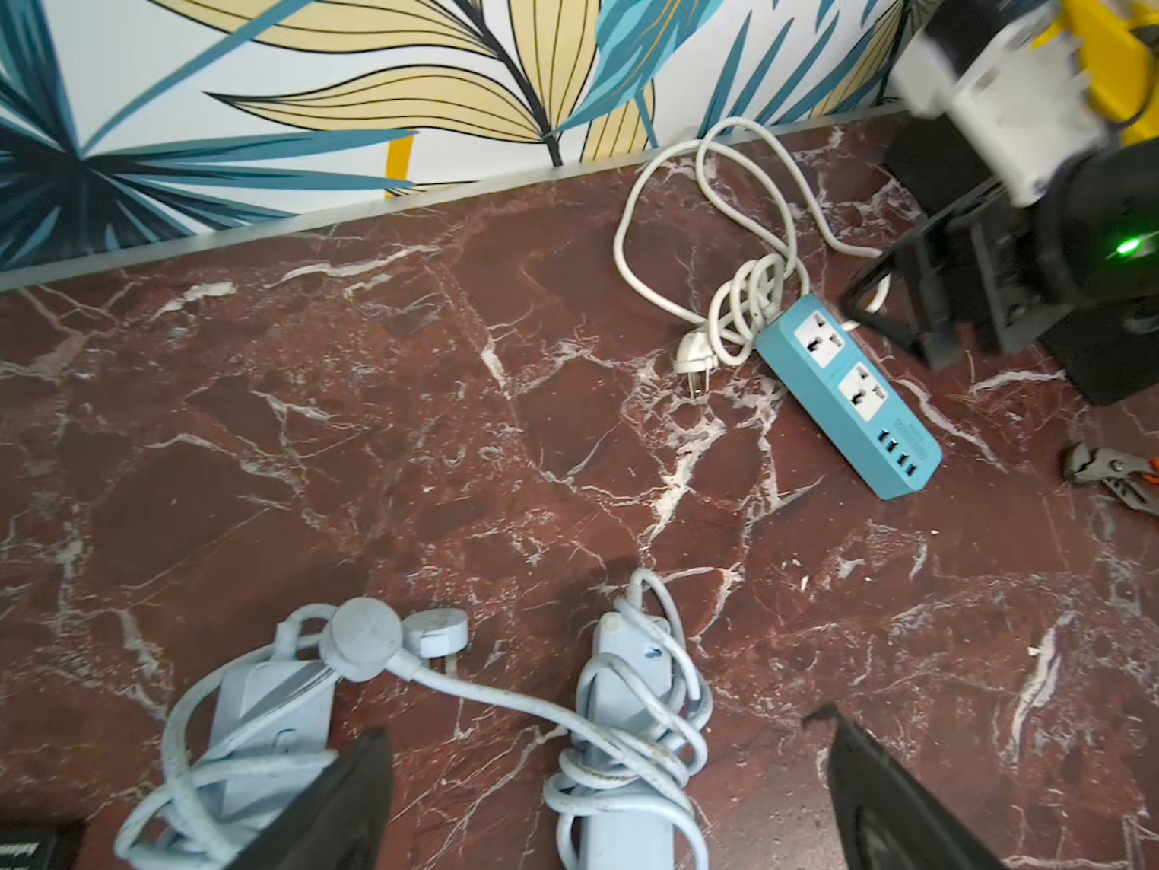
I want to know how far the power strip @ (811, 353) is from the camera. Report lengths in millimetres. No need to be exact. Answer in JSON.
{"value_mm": 383}
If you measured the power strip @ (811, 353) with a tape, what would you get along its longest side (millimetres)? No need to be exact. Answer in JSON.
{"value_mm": 160}
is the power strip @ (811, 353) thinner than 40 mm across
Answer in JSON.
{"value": false}
